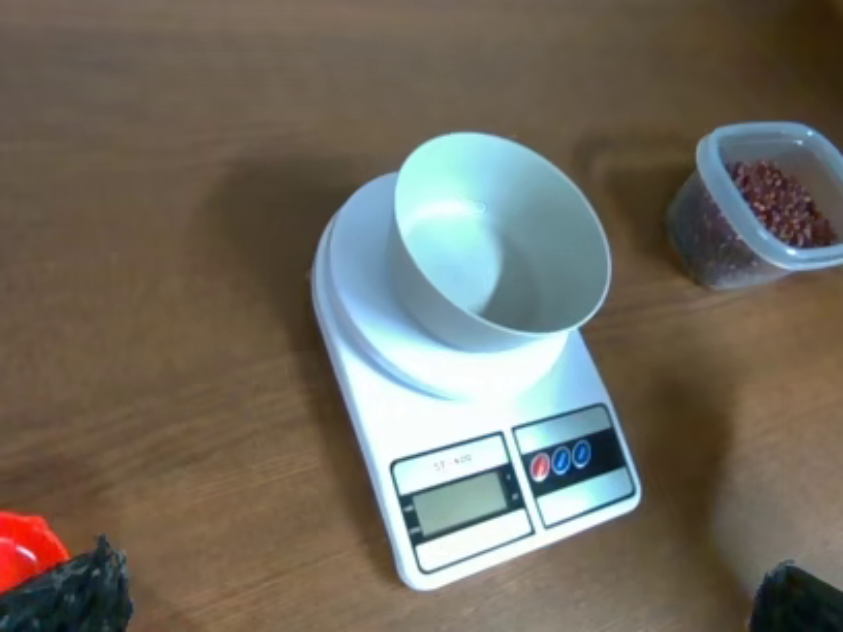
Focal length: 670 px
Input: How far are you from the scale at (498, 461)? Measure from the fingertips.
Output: 25.7 cm
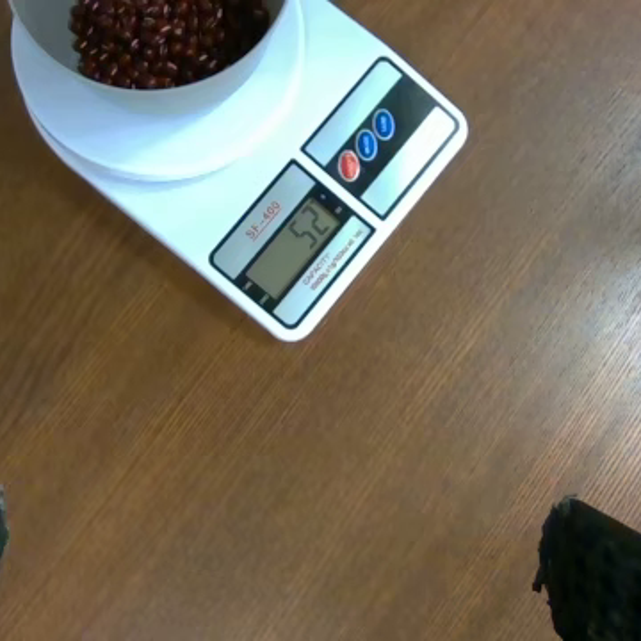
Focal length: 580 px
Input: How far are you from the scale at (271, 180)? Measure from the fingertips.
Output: 22.1 cm
